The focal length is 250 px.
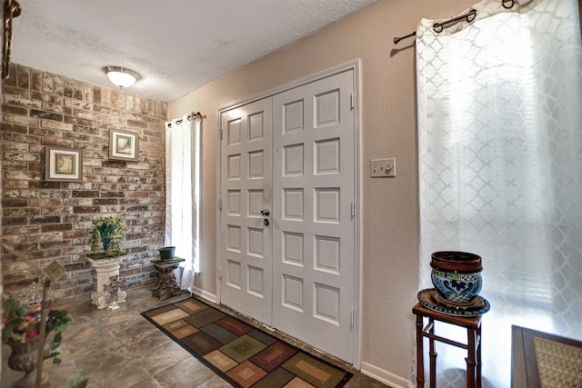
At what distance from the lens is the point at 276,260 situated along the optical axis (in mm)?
2246

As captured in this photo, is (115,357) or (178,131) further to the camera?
(178,131)

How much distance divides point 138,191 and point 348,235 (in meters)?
2.90

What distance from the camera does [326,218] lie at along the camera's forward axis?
1.94 m

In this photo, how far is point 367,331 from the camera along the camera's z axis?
1.72 m

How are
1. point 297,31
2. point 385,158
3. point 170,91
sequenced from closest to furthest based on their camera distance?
point 385,158
point 297,31
point 170,91

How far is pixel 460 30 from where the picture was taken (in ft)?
4.47

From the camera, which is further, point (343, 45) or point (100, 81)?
point (100, 81)

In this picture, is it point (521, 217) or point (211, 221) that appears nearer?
point (521, 217)

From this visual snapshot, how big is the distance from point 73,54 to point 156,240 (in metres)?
2.26

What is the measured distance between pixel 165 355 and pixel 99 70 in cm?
285

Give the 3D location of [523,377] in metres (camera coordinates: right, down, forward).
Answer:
(0.74, 0.58, 0.80)

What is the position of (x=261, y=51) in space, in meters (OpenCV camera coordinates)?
(-0.27, -1.32, 2.32)

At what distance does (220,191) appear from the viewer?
111 inches

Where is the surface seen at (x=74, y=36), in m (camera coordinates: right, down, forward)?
(-1.81, -1.31, 2.10)

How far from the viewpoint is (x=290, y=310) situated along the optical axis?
7.02 feet

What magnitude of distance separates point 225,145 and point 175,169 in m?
1.04

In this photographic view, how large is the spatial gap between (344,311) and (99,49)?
120 inches

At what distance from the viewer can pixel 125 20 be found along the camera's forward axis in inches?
74.7

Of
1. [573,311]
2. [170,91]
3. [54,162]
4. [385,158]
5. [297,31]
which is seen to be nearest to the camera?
[573,311]

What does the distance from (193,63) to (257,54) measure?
70 centimetres

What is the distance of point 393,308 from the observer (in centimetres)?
161

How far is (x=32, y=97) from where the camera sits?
258 cm
